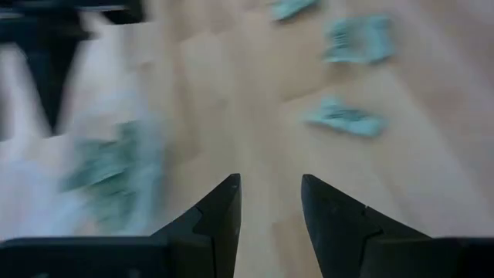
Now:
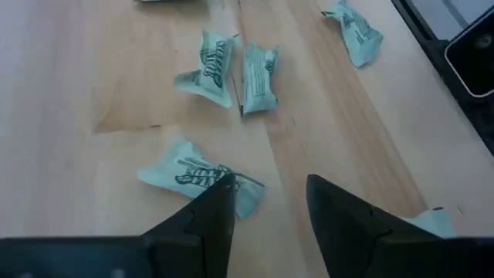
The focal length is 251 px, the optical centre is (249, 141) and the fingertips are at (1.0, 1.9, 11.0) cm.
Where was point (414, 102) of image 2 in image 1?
out of view
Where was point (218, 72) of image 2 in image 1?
[346, 43]
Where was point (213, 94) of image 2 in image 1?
[346, 57]
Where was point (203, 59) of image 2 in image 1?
[334, 38]
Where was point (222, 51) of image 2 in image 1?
[345, 29]
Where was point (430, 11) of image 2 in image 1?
out of view
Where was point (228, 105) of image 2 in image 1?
[359, 60]
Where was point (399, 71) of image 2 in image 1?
out of view
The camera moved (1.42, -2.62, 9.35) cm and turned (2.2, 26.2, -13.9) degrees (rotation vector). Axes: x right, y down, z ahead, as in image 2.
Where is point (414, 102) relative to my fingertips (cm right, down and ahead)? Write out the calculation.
Match in image 1: out of view, so can't triangulate
Depth ≈ 16.6 cm
Right of the camera ≈ 11.1 cm
Down from the camera ≈ -2.6 cm
From the fingertips = (right, down, depth) - fingertips = (11.1, -2.6, 16.6) - (1.0, 1.9, 11.0) = (10.1, -4.5, 5.6) cm
Between the fingers? no
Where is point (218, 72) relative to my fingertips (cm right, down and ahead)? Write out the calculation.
Match in image 1: (346, 43)
Lens distortion: small
Without the rotation = (346, 43) rotated by (-2.2, -26.2, 13.9) degrees = (245, 72)
Shift in x = 245 - 218 = 27 px
Pixels from centre = 245 - 249 = -4 px
Depth = (focal length × move right - pixels from centre × move ahead) / shift = (251 × 1.42 - (-4) × 9.35) / 27 = (356.42 - (-37.4)) / 27 = 393.82 / 27 = 14.6 cm
Right of the camera = (x - centre x) × depth / focal length = (218 - 249) × 14.6 / 251 = -1.8 cm
Down from the camera = (y - centre y) × depth / focal length = (72 - 141) × 14.6 / 251 = -4.0 cm
From the fingertips = (right, down, depth) - fingertips = (-1.8, -4.0, 14.6) - (1.0, 1.9, 11.0) = (-2.8, -5.9, 3.6) cm
Between the fingers? no
